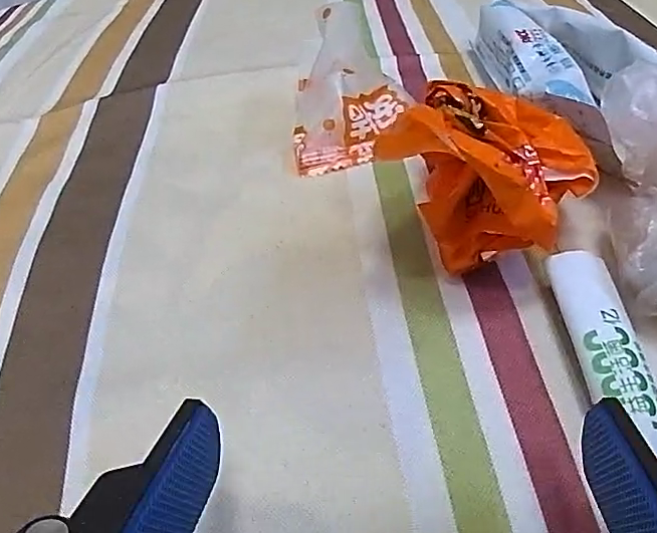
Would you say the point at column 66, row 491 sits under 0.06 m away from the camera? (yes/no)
no
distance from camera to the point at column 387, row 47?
about 0.301 m
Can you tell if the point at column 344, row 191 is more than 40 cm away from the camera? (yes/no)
no
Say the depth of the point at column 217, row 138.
about 0.248 m
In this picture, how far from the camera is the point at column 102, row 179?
about 0.234 m
